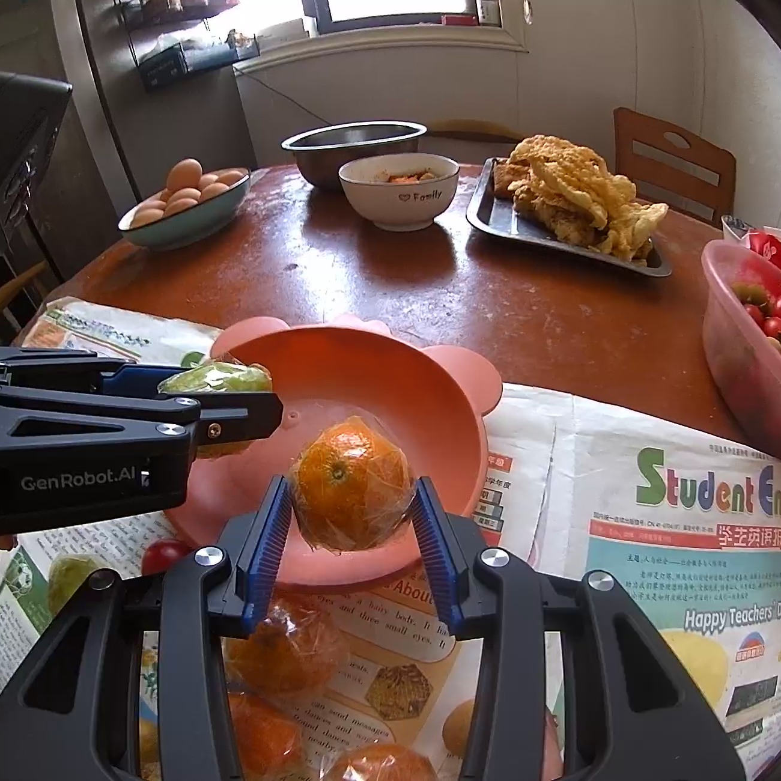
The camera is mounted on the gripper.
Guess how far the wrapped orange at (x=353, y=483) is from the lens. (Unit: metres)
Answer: Roughly 0.094 m.
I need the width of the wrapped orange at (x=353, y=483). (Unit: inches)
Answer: Roughly 1.3 in.
